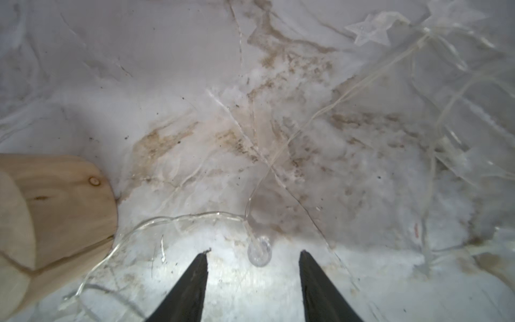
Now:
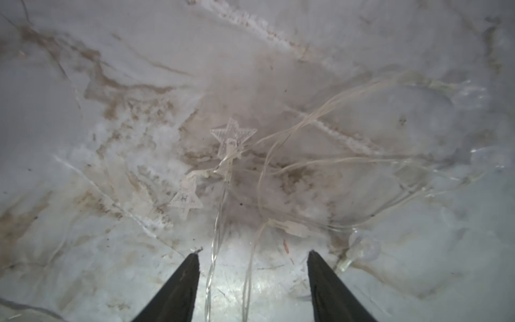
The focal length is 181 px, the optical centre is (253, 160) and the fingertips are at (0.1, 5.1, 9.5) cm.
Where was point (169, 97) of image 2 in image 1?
[329, 58]
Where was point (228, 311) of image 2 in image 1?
[339, 276]
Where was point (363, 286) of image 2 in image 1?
[493, 295]
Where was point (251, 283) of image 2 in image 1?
[370, 257]
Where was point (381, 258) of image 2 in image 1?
out of view
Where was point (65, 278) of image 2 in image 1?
[192, 202]
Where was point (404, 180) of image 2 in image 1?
out of view
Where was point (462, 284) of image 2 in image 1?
out of view
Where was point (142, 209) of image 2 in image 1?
[277, 158]
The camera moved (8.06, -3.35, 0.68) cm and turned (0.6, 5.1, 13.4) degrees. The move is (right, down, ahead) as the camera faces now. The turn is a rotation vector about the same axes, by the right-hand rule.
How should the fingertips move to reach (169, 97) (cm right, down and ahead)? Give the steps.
Same point in image 1: (329, 58)
Lens distortion: small
With the camera's turn undone = (329, 58) rotated by (-0.6, -5.1, -13.4) degrees = (286, 51)
Parallax in x = 286 - 169 = 117 px
Pixels from centre = 286 - 253 = 33 px
Depth = (focal length * move right - pixels from centre * move ahead) / parallax = (181 * 8.06 - 33 * 0.68) / 117 = (1458.86 - 22.44) / 117 = 1436.42 / 117 = 12.3 cm
Right of the camera: about -5.8 cm
Down from the camera: about -4.0 cm
From the fingertips = (right, down, depth) - fingertips = (-5.8, -4.0, 12.3) - (0.1, 5.1, 9.5) = (-5.9, -9.1, 2.8) cm
If I closed now, would that point be between the fingertips? no
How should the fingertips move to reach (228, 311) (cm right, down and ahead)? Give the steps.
Same point in image 1: (339, 276)
Lens distortion: small
With the camera's turn undone = (339, 276) rotated by (-0.6, -5.1, -13.4) degrees = (344, 253)
Parallax in x = 344 - 228 = 116 px
Pixels from centre = 344 - 253 = 91 px
Depth = (focal length * move right - pixels from centre * move ahead) / parallax = (181 * 8.06 - 91 * 0.68) / 116 = (1458.86 - 61.88) / 116 = 1396.98 / 116 = 12.0 cm
Right of the camera: about -1.7 cm
Down from the camera: about 9.4 cm
From the fingertips = (right, down, depth) - fingertips = (-1.7, 9.4, 12.0) - (0.1, 5.1, 9.5) = (-1.8, 4.3, 2.5) cm
If I closed now, would that point be between the fingertips? no
